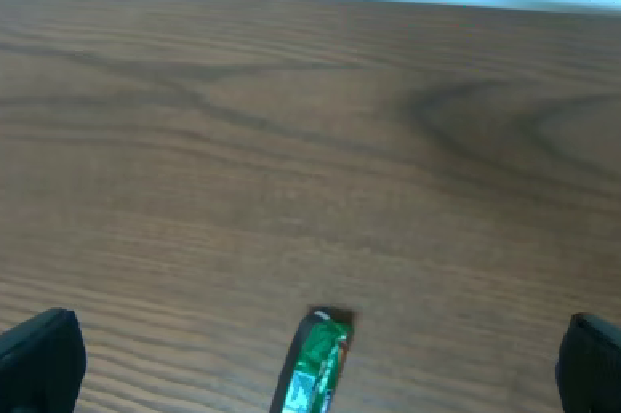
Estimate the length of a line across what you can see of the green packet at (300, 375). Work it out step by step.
Real span ~ 3.6 cm
Endpoints: (282, 369), (335, 387)
Span in the image = sqrt((335 - 282)**2 + (387 - 369)**2) = 56 px
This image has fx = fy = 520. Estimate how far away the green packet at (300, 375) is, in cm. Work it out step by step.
Depth = focal length * real span / span in the image = 520 * 3.6 / 56 = 33.4 cm
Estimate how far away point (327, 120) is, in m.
0.41
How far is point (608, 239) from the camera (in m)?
0.35
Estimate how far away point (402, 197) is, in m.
0.38
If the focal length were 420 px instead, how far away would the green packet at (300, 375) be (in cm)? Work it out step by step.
Depth = focal length * real span / span in the image = 420 * 3.6 / 56 = 27.0 cm
